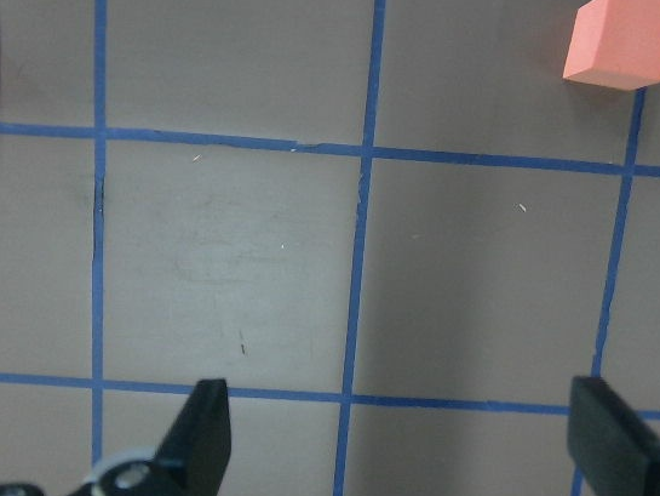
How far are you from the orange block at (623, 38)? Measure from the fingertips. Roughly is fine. 0.40 metres.
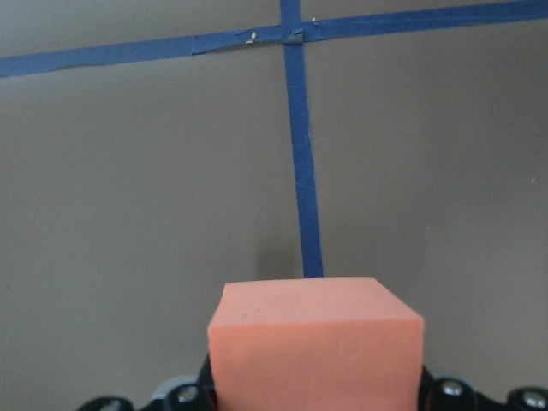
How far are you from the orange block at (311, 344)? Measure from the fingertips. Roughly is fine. 0.05 metres.
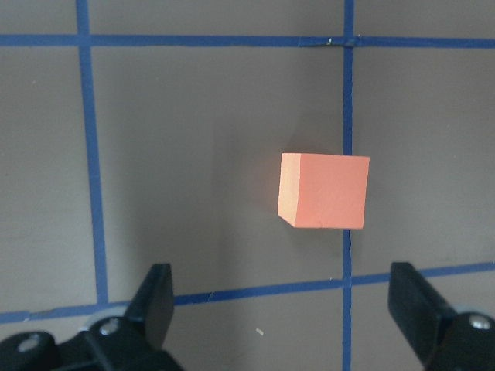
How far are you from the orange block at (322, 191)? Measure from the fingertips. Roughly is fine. 0.15 metres.
